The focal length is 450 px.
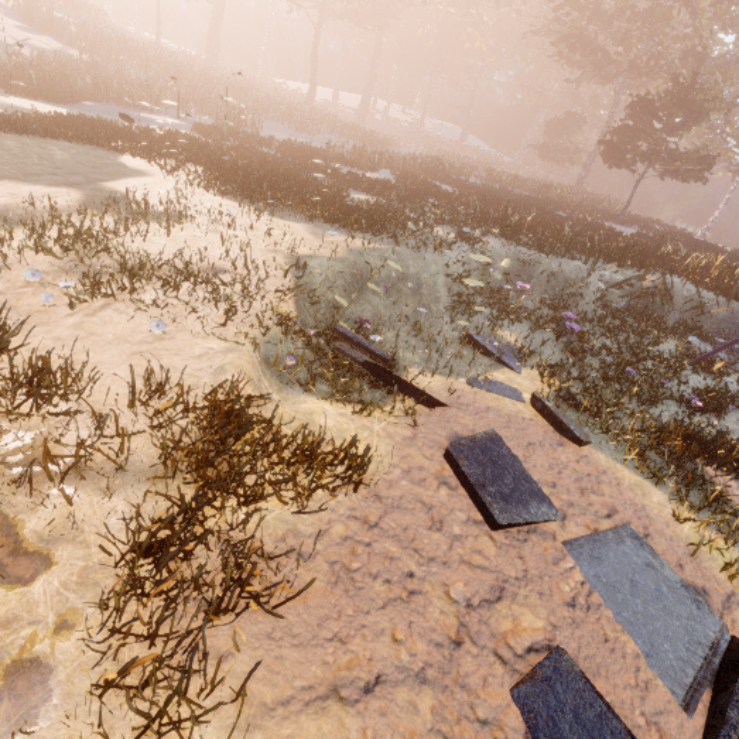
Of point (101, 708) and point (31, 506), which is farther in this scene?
point (31, 506)

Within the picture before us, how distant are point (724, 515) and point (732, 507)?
629mm

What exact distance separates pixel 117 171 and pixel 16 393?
31.4 ft

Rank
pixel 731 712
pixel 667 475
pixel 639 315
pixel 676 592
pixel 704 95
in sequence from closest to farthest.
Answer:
pixel 731 712, pixel 676 592, pixel 667 475, pixel 639 315, pixel 704 95

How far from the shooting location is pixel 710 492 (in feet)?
20.3

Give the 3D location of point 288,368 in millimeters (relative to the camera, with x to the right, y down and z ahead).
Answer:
(-1145, -26, 6545)

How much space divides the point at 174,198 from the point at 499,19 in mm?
62737

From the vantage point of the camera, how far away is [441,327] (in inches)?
373

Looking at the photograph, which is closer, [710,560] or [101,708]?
[101,708]

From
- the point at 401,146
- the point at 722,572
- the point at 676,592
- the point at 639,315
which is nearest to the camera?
the point at 676,592

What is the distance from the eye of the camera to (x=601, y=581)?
473cm

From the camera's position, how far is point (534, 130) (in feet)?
206

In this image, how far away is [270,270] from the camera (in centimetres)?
770

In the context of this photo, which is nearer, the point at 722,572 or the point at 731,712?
the point at 731,712

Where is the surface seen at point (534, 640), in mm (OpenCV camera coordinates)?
(1484, 2420, 4038)

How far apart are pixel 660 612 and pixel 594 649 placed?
100cm

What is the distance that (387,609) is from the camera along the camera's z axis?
398cm

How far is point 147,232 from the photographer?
8238mm

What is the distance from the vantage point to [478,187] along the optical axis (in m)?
28.2

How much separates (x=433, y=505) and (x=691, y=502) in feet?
12.4

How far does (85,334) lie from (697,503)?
8568mm

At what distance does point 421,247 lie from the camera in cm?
1149

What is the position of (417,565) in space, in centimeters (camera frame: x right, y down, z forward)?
(48, 193, 447)
